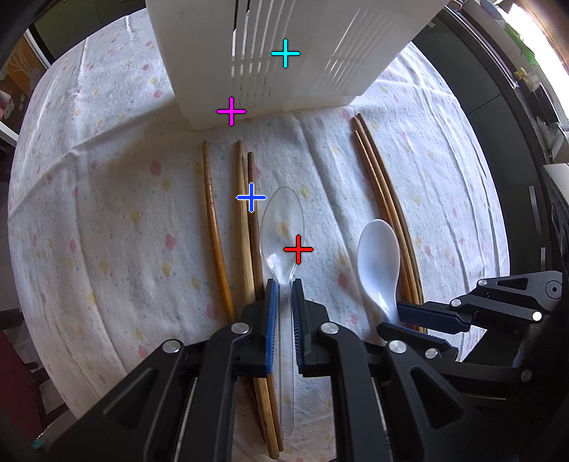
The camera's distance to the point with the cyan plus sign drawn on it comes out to 3.2 inches.
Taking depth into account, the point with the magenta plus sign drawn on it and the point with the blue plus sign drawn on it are 2.3 inches apart.
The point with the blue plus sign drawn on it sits 5.2 inches from the camera.
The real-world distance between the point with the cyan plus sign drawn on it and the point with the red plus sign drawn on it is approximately 4.5 inches.
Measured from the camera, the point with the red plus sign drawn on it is 5.4 inches away.
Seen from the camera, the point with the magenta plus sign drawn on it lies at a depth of 4.8 inches.
